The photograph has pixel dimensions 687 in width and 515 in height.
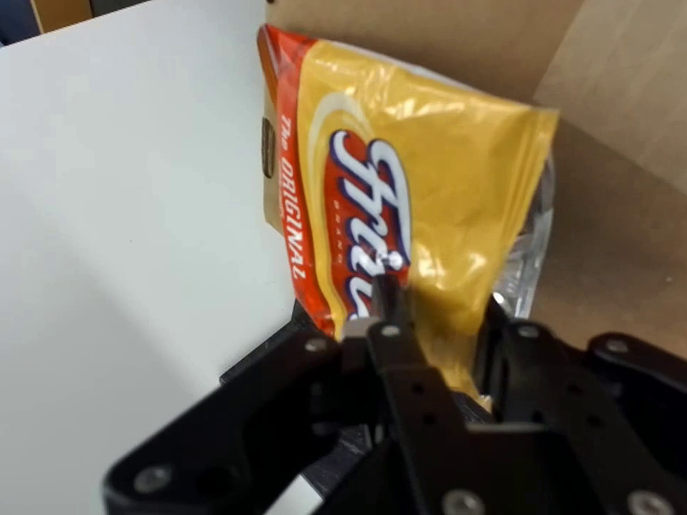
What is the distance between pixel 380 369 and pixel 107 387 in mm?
475

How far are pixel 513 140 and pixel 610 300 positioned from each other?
8.2 centimetres

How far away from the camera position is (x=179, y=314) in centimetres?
56.6

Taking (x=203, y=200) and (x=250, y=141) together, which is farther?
(x=250, y=141)

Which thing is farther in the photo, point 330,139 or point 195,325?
point 195,325

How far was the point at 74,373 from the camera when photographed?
509mm

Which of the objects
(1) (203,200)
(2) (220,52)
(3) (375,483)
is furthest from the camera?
(2) (220,52)

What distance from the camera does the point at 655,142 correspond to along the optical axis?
138mm

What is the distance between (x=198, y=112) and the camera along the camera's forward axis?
769 millimetres

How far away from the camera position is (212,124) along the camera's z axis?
75.9cm

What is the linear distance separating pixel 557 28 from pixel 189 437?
13.5 centimetres

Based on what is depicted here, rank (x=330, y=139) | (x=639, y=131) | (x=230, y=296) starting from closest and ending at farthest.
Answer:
(x=639, y=131) → (x=330, y=139) → (x=230, y=296)

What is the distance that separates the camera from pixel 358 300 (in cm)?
19.7

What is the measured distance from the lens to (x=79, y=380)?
1.657 ft

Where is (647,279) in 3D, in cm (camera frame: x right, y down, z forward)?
(9.1, 0.7, 15.9)

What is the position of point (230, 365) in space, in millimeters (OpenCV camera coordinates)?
(-118, 112, 541)

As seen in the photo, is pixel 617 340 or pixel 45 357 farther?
pixel 45 357

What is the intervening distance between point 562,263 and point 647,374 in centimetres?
7.2

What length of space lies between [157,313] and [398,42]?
459 millimetres

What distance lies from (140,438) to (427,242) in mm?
431

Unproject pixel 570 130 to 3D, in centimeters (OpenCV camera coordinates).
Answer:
(6.5, -3.7, 15.3)

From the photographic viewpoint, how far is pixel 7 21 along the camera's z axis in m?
2.971

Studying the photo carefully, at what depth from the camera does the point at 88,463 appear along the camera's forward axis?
46.2 centimetres
